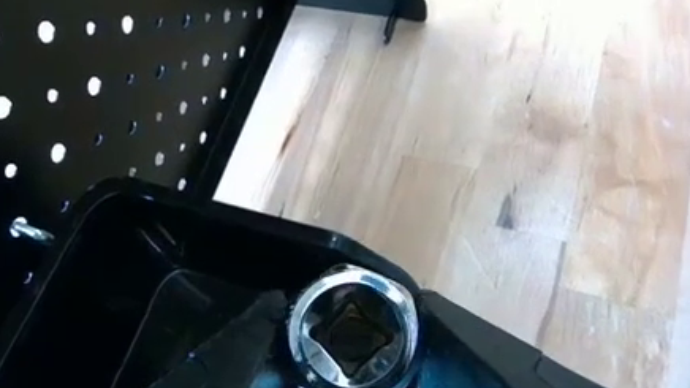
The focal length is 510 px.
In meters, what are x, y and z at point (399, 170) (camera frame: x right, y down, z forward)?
(0.027, -0.012, 0.262)

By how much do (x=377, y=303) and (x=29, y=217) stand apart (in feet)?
0.354

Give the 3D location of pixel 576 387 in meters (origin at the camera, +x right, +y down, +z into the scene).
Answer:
(0.030, 0.025, 0.066)

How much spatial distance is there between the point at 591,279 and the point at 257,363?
0.639ft

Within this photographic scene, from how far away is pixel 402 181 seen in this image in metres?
0.260

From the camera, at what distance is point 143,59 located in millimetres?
177

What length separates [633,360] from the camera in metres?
0.208

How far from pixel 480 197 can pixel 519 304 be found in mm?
53

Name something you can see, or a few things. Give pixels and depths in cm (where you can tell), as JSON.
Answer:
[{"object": "chrome socket", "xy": [352, 339], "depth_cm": 9.5}, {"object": "small black bin", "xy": [143, 293]}]

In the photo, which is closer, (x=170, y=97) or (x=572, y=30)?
(x=170, y=97)

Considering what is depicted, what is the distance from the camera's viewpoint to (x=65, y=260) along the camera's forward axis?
0.479ft

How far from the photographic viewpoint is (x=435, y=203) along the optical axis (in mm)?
251

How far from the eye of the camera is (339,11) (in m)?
0.314

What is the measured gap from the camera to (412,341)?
0.094 metres

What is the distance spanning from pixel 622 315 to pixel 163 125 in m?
0.202

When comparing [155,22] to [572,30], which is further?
[572,30]

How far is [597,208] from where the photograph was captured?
237 mm

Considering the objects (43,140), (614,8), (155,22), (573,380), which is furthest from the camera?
(614,8)
